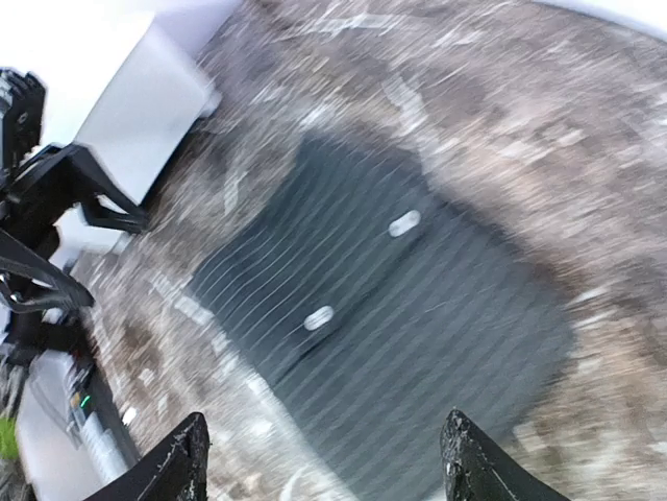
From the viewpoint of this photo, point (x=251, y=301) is 277 millimeters away.
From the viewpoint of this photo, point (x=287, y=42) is 458 millimeters away.
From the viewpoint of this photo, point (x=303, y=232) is 282 millimeters away.
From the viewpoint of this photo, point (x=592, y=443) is 168 millimeters away.
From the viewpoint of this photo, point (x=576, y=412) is 181 millimeters away.
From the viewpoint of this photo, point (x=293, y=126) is 391 millimeters away.
